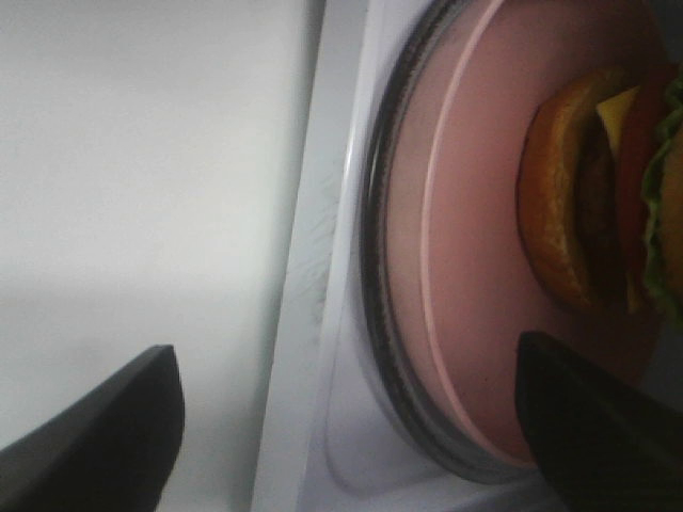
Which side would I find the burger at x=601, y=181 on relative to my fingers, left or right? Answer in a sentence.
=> To line up with the burger at x=601, y=181, the gripper must shift right.
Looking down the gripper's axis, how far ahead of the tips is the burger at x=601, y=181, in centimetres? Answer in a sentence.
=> In the gripper's forward direction, the gap from the tips to the burger at x=601, y=181 measures 10 centimetres.
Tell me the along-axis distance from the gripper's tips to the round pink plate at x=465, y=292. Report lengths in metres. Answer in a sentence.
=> For the fingertips to be even with the round pink plate at x=465, y=292, the arm must advance 0.10 metres.
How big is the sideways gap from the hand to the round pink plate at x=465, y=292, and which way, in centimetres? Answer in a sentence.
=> The left-right offset of the round pink plate at x=465, y=292 with respect to the end effector is 5 centimetres to the right.
